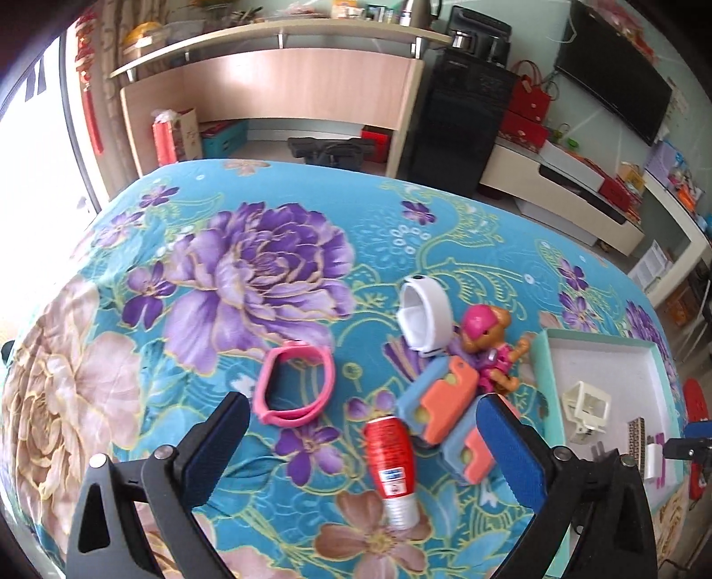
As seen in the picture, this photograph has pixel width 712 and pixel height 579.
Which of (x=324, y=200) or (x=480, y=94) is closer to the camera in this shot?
(x=324, y=200)

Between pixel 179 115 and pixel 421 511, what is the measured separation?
1502 millimetres

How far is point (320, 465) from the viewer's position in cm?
15.6

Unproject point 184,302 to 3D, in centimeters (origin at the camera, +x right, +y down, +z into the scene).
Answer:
(-15.7, -1.1, 20.6)

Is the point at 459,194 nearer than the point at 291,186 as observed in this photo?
No

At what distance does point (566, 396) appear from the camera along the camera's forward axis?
0.201m

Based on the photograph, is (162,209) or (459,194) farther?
(459,194)

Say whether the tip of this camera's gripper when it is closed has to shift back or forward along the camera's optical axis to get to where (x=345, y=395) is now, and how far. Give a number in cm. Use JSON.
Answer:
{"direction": "forward", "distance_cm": 5.7}

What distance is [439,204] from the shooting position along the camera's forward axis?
0.331 meters

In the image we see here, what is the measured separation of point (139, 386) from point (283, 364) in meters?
0.124

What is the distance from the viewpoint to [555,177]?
99.9 cm

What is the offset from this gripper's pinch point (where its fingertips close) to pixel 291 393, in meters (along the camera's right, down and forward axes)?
(-0.048, 0.021, 0.051)

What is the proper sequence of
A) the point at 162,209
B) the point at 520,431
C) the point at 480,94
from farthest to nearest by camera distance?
the point at 480,94
the point at 162,209
the point at 520,431

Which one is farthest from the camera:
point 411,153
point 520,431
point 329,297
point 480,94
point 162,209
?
point 411,153

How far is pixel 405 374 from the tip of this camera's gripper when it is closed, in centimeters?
8.3

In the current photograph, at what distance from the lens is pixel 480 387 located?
198 mm

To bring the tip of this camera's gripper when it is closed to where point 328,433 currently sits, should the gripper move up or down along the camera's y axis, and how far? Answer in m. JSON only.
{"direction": "down", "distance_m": 0.044}

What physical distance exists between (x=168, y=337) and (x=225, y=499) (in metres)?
0.136

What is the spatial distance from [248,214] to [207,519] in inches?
11.80

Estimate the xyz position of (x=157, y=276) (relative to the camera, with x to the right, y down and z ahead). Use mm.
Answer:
(-201, -37, 213)

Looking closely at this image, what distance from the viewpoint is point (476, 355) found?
22.4 centimetres

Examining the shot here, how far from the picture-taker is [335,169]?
14.26 inches

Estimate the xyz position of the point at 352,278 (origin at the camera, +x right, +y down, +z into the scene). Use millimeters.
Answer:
(-8, -33, 249)

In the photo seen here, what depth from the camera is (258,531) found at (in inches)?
4.78

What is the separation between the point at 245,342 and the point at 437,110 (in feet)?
3.852

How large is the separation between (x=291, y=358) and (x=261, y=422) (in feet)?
0.169

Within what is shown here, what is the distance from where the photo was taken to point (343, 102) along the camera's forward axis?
1026 millimetres
